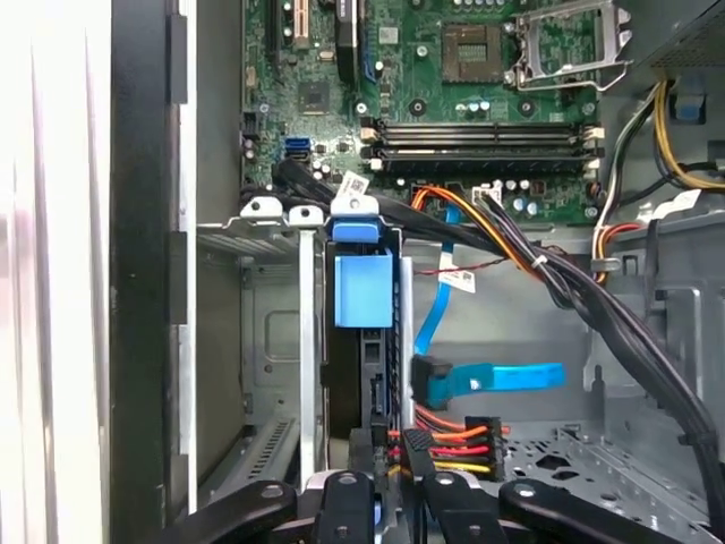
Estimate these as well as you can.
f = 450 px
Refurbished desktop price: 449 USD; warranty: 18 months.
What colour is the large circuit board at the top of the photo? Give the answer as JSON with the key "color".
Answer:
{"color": "green"}
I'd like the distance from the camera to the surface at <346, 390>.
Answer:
169 mm.
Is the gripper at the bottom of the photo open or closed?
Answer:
Slightly open
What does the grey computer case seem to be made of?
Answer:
The grey computer case seems to be made of metal.
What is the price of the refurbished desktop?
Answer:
The refurbished desktop costs 449 USD.
